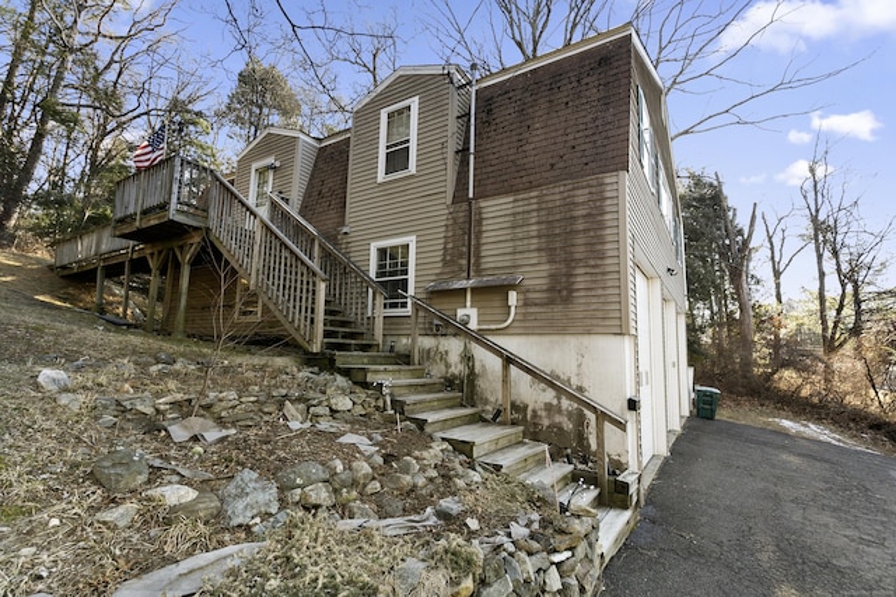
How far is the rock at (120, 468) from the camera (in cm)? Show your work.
Endpoints: (91, 471), (149, 471)
Physical size ≈ 34.6 cm
Size in pixels = 149 − 91 = 58 px
Focal length ≈ 410 px
Distance = focal length × physical size / size in pixels = 410 × 34.6 / 58 = 244.6 cm
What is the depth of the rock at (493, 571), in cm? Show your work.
Endpoints: (492, 555), (492, 583)
Physical size ≈ 16.5 cm
Size in pixels = 583 − 555 = 28 px
Distance = focal length × physical size / size in pixels = 410 × 16.5 / 28 = 241.6 cm
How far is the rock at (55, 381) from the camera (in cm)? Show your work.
Endpoints: (36, 380), (70, 380)
Physical size ≈ 28.4 cm
Size in pixels = 70 − 36 = 34 px
Distance = focal length × physical size / size in pixels = 410 × 28.4 / 34 = 342.5 cm
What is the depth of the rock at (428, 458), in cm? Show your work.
Endpoints: (414, 457), (441, 451)
Physical size ≈ 25.6 cm
Size in pixels = √((441 − 414)² + (457 − 451)²) = 28 px
Distance = focal length × physical size / size in pixels = 410 × 25.6 / 28 = 374.9 cm
